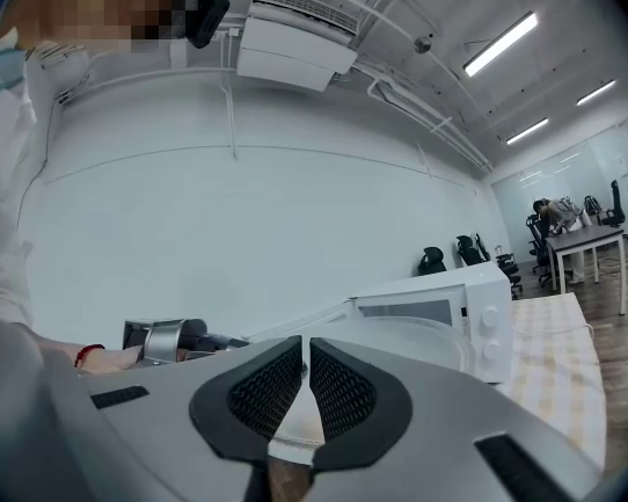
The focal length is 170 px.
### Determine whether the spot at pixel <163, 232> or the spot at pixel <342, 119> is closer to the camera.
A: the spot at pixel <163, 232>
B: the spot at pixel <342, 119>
A

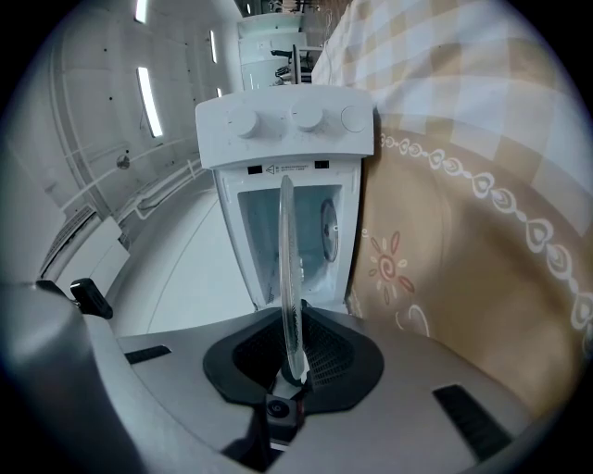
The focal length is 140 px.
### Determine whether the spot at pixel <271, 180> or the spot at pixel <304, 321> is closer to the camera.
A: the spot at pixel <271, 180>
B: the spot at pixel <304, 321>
B

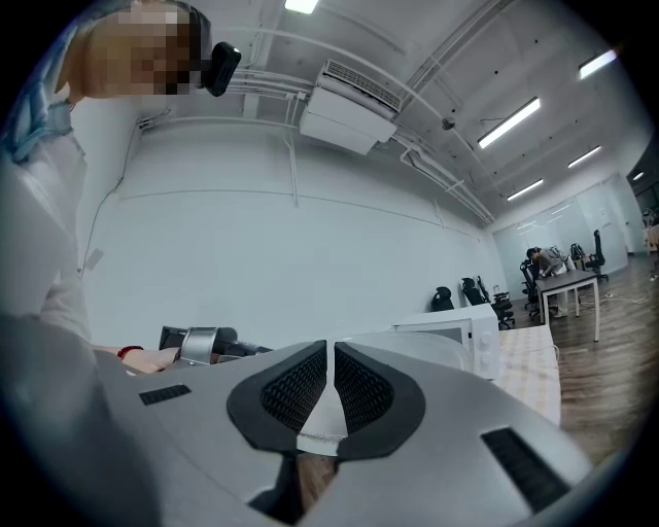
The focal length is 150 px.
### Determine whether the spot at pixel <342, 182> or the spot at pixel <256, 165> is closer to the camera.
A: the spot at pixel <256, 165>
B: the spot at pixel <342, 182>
A

